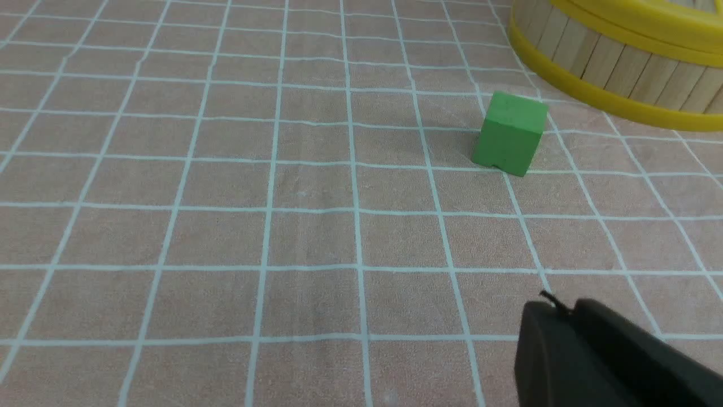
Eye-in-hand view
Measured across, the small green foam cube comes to 0.035 meters.
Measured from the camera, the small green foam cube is 0.309 meters away.
